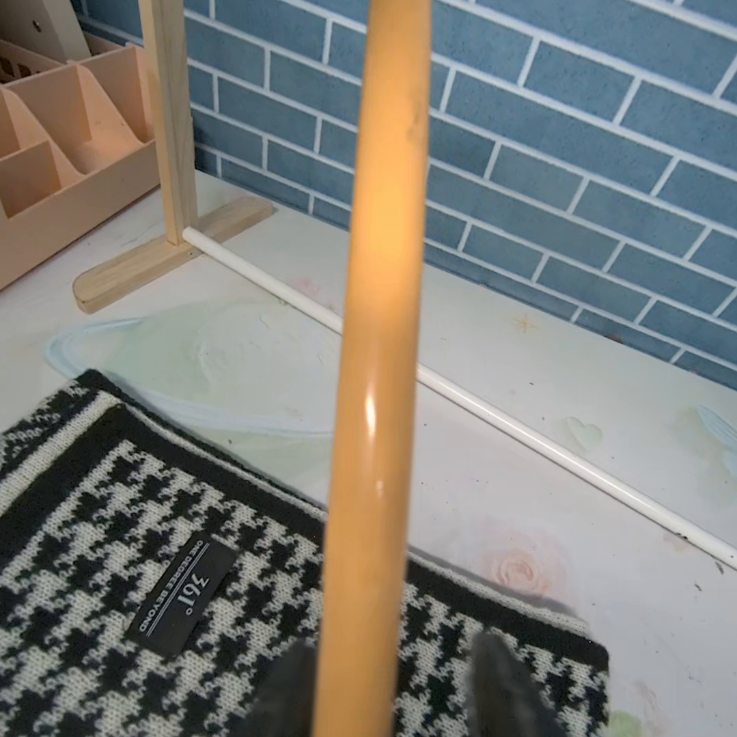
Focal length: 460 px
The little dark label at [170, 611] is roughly 2.6cm across.
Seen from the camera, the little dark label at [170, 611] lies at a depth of 23.1cm.
